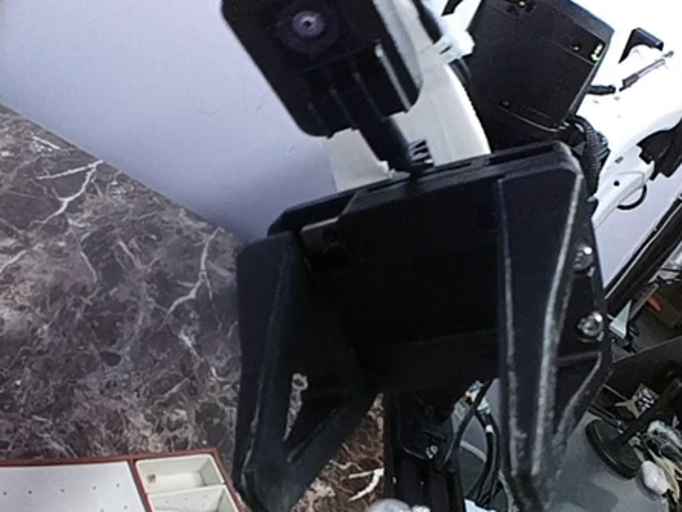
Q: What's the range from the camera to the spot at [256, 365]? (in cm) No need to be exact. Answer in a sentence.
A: The camera is separated from the spot at [256, 365] by 12 centimeters.
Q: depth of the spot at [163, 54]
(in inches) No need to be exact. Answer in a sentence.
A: The spot at [163, 54] lies at roughly 25 inches from the camera.
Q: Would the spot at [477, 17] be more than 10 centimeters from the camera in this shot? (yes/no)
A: yes
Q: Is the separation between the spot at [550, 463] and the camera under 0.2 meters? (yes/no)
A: yes
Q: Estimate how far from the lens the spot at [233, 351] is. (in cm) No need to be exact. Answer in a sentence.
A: From the viewpoint of this photo, the spot at [233, 351] is 45 centimeters away.
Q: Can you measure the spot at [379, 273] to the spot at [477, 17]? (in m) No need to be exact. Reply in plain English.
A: Straight-line distance, the spot at [379, 273] to the spot at [477, 17]: 0.12 meters.
